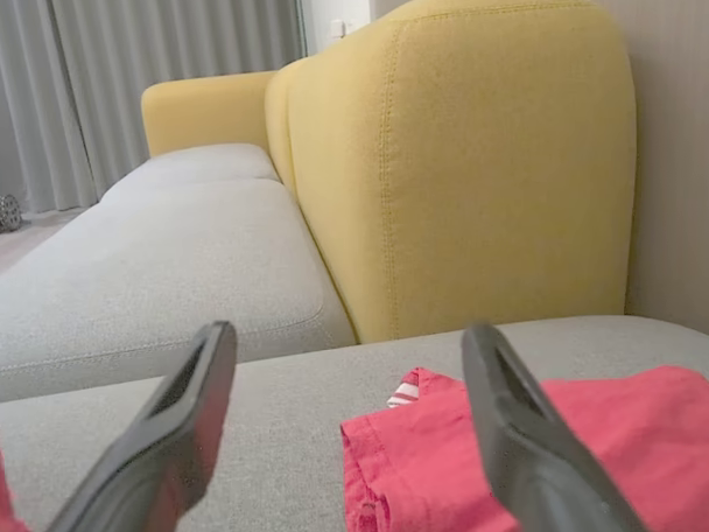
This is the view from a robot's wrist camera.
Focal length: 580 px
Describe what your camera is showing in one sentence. A sofa with a grey seat and a yellow back stands near grey curtains, with a pinkish-red piece of fabric lying on the seat close to the gripper.
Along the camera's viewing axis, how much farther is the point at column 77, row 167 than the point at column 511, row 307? About 293.3 cm.
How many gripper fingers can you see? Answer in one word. Two
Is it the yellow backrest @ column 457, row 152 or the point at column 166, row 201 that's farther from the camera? The point at column 166, row 201 lies farther out.
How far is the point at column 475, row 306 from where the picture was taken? Depth: 63.2 cm.
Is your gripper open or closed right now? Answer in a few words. It is open.
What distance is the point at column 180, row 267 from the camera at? 80.7 cm from the camera.
